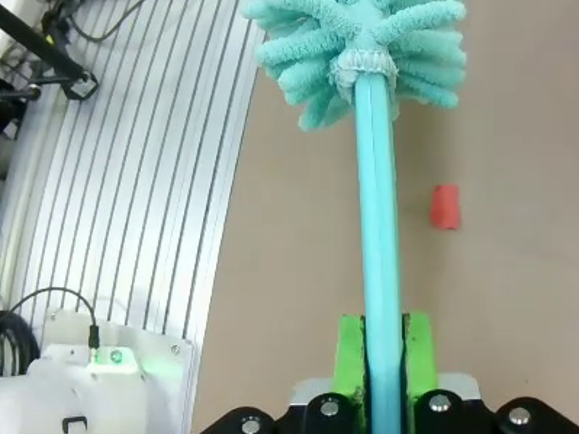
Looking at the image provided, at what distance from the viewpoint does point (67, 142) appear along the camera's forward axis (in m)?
0.820

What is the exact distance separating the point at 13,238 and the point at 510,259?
2.482 feet

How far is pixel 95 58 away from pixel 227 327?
0.579m

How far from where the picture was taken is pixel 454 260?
0.408 metres

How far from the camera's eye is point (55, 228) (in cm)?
78.1

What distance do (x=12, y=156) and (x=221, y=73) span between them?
1.506 feet

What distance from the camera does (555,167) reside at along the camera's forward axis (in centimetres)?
38.7

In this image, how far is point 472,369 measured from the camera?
0.383 meters

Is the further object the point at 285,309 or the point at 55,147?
the point at 55,147

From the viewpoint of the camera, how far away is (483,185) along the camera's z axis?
410 millimetres

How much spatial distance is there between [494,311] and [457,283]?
0.037 meters

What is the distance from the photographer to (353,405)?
0.109 meters

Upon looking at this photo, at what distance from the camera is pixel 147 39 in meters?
0.797

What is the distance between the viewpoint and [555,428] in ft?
0.289

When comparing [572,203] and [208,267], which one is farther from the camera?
[208,267]

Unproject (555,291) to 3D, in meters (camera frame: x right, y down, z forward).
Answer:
(0.202, 0.059, 0.368)

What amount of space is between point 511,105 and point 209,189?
0.401 meters

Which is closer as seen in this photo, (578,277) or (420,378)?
(420,378)

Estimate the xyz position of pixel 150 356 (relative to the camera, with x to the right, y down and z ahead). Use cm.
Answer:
(-18.3, 18.1, 65.9)

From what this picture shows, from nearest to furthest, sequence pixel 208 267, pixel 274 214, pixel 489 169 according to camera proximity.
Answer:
pixel 489 169 → pixel 274 214 → pixel 208 267

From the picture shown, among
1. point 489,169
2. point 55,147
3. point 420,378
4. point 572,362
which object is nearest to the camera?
point 420,378

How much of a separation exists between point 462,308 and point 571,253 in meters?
0.097

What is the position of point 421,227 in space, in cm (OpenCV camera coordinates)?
(10.8, 0.9, 42.6)
